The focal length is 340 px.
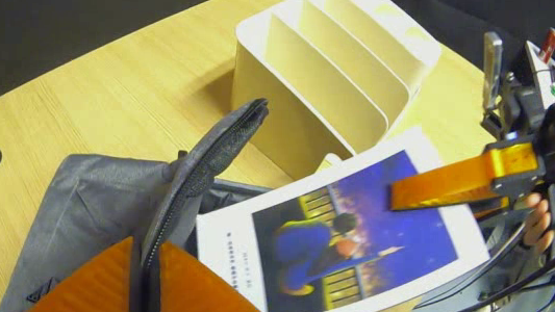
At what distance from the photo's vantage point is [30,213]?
388 millimetres

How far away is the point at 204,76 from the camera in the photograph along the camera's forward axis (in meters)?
0.60

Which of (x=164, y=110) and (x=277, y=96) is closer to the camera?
(x=277, y=96)

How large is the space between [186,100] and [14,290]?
1.476ft

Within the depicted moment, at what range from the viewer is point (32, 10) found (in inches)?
15.09

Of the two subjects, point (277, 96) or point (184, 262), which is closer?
point (184, 262)

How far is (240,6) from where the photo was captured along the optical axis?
0.76 m

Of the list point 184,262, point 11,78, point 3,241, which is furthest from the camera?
point 11,78

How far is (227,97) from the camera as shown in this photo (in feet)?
1.94

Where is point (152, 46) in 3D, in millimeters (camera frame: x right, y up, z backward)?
(-252, 262, -623)

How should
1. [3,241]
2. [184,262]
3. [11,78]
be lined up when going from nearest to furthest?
[184,262] < [3,241] < [11,78]

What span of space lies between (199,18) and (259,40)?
0.33m

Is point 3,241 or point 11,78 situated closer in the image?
point 3,241

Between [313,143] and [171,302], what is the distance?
357 mm

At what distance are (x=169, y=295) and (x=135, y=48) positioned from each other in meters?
0.65

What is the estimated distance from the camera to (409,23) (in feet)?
1.96

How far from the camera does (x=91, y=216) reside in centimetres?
38.0

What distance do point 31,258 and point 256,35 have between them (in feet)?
1.53

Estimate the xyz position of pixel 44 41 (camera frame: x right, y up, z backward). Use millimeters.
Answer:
(-408, 237, -455)

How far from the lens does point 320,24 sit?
0.51 meters

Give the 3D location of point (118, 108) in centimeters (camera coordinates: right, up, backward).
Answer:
(-27.5, 9.2, -52.4)

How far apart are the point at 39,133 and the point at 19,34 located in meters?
0.21

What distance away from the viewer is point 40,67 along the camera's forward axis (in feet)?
1.62
